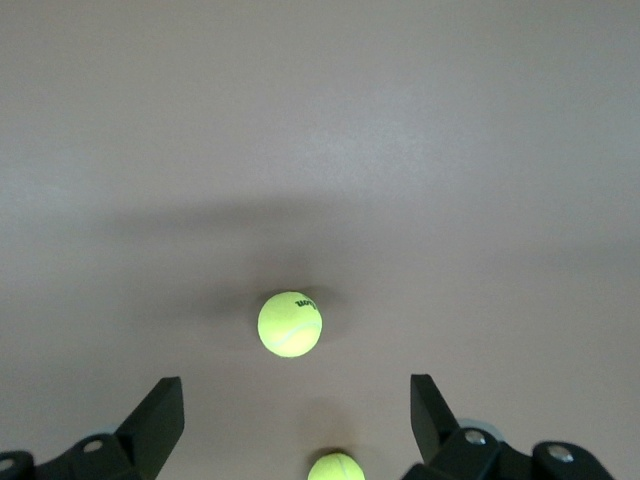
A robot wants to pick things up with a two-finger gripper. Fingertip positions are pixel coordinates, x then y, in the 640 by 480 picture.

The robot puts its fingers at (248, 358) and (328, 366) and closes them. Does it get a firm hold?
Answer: No

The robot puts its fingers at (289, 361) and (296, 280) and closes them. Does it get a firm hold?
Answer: Yes

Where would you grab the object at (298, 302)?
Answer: [[249, 315], [329, 327]]

